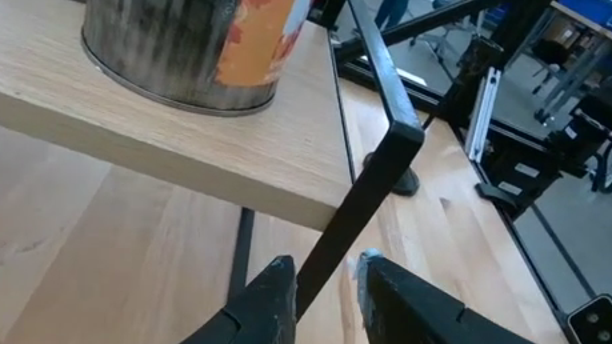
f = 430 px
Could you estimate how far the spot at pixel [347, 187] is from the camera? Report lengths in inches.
5.8 in
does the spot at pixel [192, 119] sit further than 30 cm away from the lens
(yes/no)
No
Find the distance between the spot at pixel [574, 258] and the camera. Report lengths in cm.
261.7 cm
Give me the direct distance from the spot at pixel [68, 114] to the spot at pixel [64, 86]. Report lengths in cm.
1.5 cm
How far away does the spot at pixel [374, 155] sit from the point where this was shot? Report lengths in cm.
12.2 cm
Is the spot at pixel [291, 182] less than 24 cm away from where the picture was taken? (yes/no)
Yes
